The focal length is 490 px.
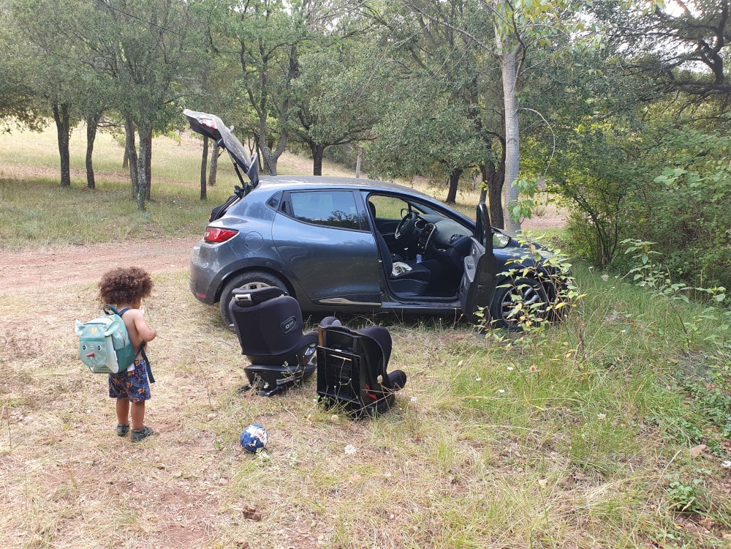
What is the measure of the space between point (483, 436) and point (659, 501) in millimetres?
1086

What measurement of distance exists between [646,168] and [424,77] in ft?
16.3

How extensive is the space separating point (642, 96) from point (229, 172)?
3113cm

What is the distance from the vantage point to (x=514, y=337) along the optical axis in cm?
506

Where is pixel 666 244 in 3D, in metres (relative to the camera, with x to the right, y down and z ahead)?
(5.01, -0.49, 8.18)

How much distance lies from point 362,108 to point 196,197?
984cm

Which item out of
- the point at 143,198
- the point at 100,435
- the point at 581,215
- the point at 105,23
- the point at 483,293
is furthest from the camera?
the point at 143,198

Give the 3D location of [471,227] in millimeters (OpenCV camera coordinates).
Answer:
(1190, -531, 5535)

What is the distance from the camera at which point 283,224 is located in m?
5.21

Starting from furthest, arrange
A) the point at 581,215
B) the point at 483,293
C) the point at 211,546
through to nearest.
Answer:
the point at 581,215
the point at 483,293
the point at 211,546

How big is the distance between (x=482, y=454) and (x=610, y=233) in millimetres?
7262

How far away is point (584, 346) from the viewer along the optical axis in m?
4.39

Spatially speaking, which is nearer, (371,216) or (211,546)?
(211,546)

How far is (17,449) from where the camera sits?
10.4 ft

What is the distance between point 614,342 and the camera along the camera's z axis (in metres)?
4.78

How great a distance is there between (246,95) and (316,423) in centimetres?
1696

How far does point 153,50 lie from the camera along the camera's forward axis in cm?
1360

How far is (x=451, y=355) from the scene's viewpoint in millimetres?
4895

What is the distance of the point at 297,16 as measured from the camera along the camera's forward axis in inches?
647

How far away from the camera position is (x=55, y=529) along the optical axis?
2.52 metres

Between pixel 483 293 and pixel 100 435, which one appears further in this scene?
pixel 483 293

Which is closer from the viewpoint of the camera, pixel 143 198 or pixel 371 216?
pixel 371 216

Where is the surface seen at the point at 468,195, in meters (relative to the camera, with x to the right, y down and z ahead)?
(7.68, -5.83, 36.47)
